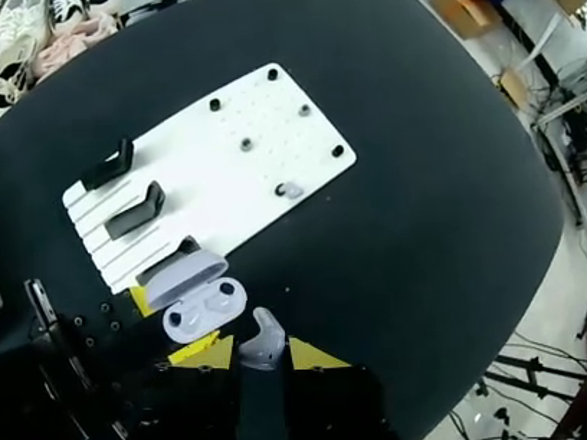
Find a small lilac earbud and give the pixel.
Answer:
(264, 335)

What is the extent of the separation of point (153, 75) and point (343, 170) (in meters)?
0.257

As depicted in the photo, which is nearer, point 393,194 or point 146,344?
point 146,344

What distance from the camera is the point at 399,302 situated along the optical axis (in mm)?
327

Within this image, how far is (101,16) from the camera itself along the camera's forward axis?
0.481 meters

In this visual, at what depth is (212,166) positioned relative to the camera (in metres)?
0.301

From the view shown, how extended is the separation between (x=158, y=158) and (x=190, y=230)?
0.279 ft

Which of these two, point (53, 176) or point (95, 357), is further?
point (53, 176)

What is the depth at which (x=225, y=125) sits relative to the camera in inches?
12.27

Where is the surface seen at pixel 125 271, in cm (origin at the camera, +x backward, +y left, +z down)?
(-26.5, 16.5, 5.1)

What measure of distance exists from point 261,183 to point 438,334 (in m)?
0.282

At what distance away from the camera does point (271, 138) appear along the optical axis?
0.319m

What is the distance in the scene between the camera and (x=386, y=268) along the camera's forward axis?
330 millimetres

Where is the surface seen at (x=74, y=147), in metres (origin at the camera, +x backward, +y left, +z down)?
(-0.280, 0.254, -0.088)

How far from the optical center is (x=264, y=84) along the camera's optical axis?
330mm

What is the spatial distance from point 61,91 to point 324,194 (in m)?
0.369

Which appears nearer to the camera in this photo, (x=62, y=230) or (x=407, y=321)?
(x=62, y=230)

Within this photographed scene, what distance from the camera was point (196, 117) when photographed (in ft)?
1.008
